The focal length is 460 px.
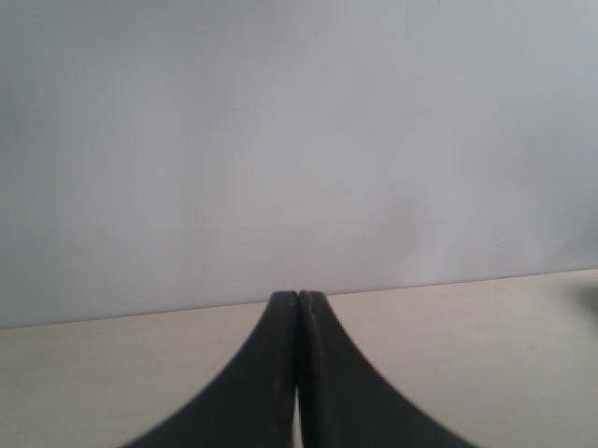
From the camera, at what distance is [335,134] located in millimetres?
737

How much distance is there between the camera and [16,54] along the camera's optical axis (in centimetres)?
57.2

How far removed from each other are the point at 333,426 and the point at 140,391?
2.150ft

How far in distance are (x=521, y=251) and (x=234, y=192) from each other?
63.4 cm

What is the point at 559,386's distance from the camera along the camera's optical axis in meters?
0.704

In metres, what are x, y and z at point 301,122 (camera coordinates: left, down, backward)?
(-0.006, -0.125, -0.712)

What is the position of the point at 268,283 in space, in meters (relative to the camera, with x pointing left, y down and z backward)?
(0.052, 0.146, -0.835)

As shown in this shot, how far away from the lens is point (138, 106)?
2.092ft

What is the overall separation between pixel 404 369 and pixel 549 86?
0.542 meters

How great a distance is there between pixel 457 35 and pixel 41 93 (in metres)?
0.601

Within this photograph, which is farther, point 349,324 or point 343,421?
point 349,324

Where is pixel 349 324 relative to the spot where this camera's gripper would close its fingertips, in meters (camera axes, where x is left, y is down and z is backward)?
(-0.090, 0.180, -0.684)

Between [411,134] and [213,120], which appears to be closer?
[213,120]

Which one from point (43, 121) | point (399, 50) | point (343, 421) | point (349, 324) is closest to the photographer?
point (343, 421)

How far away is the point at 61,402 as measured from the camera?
0.611 m

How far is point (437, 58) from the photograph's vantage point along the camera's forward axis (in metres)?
0.726

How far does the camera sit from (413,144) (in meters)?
0.785

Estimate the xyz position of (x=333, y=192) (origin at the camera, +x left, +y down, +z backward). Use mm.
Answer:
(-62, -18, -785)

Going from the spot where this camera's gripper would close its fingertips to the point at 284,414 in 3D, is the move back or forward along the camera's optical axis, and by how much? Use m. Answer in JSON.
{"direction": "back", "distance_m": 0.053}

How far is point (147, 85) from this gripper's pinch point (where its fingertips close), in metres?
0.581

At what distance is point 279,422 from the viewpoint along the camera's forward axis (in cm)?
6.4

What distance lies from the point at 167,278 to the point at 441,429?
753 millimetres

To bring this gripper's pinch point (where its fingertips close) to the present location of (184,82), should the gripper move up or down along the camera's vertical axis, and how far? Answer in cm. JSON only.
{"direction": "up", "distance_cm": 19.9}

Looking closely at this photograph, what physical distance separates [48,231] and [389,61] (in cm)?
57.0

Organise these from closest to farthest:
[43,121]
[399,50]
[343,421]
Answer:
[343,421]
[43,121]
[399,50]

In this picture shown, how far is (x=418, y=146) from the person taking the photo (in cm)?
78.9

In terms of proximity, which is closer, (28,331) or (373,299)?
(28,331)
